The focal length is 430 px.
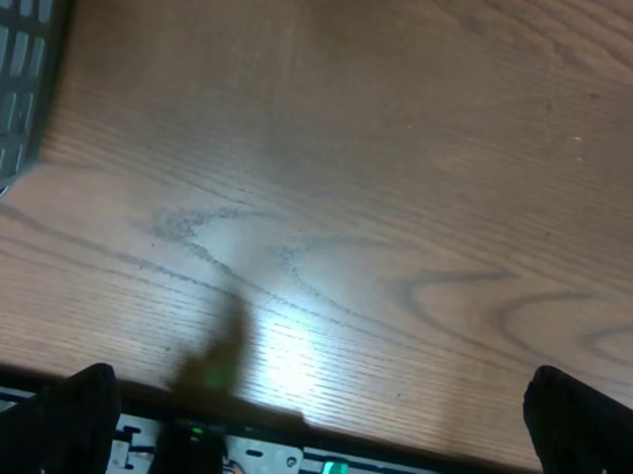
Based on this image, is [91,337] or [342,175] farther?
[91,337]

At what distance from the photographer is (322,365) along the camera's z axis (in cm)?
40.1

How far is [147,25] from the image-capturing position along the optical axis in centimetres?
31.8

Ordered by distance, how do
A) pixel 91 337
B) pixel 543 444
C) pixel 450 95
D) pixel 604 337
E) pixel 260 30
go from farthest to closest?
pixel 604 337 > pixel 91 337 > pixel 450 95 > pixel 260 30 > pixel 543 444

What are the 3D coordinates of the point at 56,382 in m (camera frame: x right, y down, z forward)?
(-0.238, 0.133, 0.388)

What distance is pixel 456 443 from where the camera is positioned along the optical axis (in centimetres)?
43.7

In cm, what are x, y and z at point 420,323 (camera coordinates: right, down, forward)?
(9.6, 8.0, 39.7)

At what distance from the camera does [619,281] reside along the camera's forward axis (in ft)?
1.310

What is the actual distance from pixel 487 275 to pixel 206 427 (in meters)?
0.292

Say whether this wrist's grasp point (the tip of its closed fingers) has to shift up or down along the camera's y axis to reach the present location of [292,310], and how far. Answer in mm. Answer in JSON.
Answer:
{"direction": "down", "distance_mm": 32}

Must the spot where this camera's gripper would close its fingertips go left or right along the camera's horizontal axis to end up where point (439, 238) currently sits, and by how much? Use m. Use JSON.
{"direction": "right", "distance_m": 0.109}

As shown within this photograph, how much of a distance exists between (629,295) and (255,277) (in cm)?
35.5

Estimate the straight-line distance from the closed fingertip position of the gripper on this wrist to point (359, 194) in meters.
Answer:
0.278

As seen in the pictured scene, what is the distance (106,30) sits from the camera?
12.50 inches

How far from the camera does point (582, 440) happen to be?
76 millimetres

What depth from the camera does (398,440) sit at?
1.413 feet

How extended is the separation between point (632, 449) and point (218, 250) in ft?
1.084

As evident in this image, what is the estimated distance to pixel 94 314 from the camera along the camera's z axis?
1.229 ft

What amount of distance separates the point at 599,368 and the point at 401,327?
0.697 feet

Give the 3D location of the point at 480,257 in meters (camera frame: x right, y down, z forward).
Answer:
(0.148, 0.018, 0.383)

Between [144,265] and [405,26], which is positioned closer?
[405,26]

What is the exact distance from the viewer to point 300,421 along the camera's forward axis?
1.364ft

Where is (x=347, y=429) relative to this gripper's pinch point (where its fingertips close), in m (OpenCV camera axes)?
(0.031, 0.158, 0.327)

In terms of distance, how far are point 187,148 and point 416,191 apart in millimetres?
191

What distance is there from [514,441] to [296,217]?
33.1 centimetres

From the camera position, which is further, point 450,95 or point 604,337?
point 604,337

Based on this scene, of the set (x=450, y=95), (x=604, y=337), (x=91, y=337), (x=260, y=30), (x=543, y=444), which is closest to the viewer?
(x=543, y=444)
